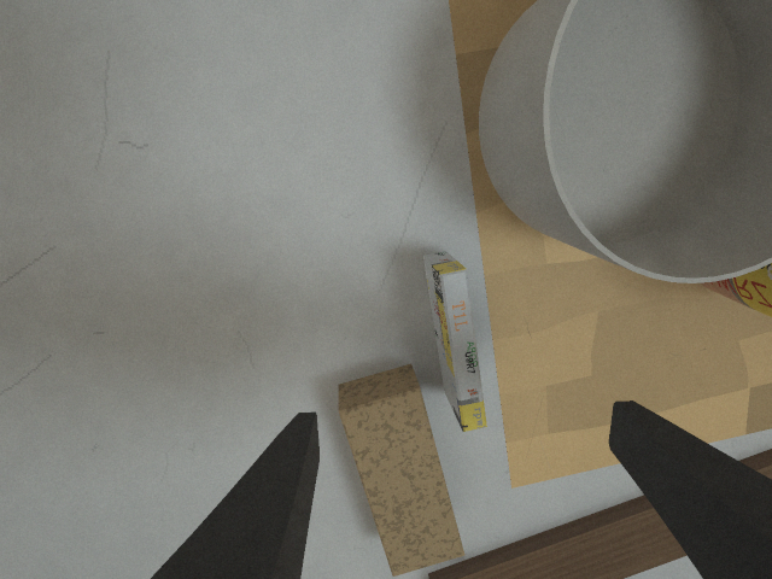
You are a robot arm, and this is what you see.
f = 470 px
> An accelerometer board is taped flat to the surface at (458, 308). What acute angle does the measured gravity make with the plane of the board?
90°
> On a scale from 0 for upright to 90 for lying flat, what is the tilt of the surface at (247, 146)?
90°
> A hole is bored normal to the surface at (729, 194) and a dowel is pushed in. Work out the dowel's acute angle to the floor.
1°
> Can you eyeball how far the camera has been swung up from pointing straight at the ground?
16°
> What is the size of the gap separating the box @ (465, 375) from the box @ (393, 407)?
0.010 m
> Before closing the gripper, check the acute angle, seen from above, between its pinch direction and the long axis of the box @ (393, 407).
77°
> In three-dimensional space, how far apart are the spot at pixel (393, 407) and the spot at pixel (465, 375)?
0.029 m
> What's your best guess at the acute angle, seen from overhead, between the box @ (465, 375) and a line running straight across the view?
80°
